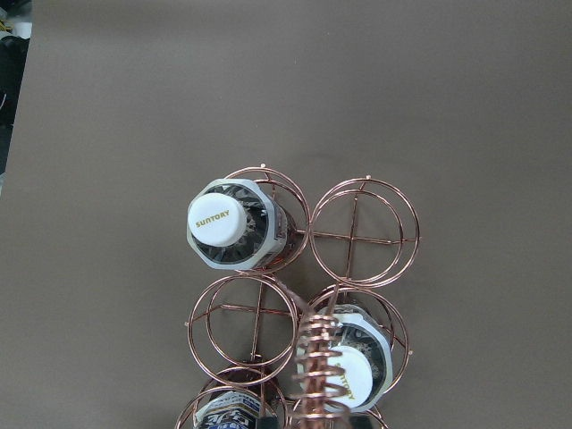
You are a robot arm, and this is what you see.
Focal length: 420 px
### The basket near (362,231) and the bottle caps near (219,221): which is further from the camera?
the basket

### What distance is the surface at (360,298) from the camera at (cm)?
43.0 cm

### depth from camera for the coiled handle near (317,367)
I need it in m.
0.225 m

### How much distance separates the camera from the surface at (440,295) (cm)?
42.5 cm

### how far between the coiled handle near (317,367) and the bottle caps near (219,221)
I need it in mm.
97 mm

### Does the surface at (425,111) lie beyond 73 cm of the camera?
no

